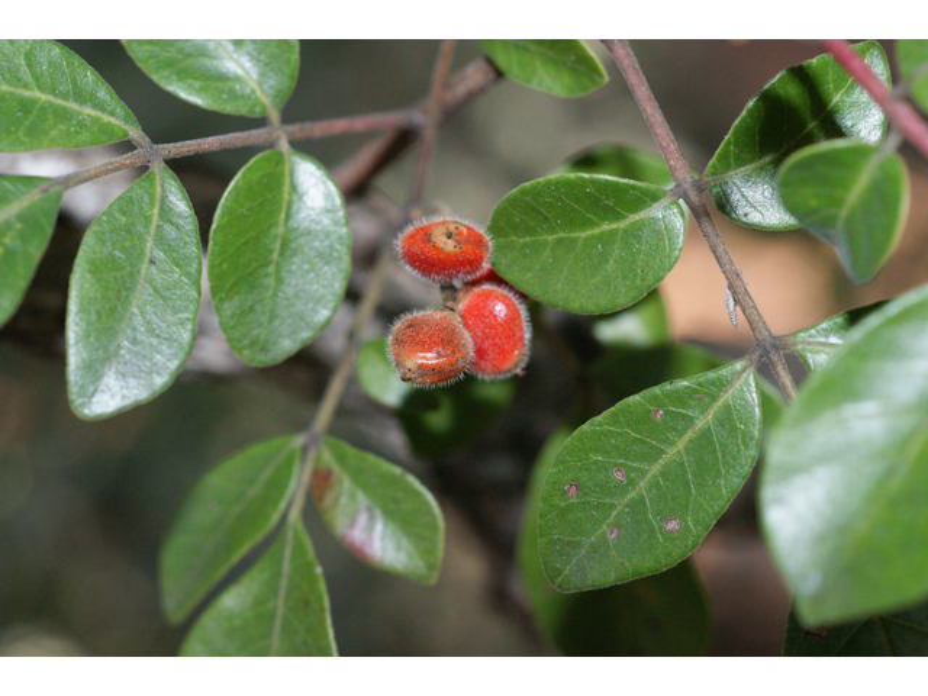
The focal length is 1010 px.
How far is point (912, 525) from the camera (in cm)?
5.3
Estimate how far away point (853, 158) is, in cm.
6.0
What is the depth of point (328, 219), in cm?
8.0
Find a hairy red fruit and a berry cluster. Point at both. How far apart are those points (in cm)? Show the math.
Hairy red fruit: at (444, 250), depth ≈ 8.0 cm
Berry cluster: at (466, 316), depth ≈ 8.4 cm
Offset across the image ≈ 0.5 cm
Depth offset = 8.4 − 8.0 = 0.4 cm
Distance = √(offset across the image² + depth offset²) = √(0.5² + 0.4²) = 0.6 cm
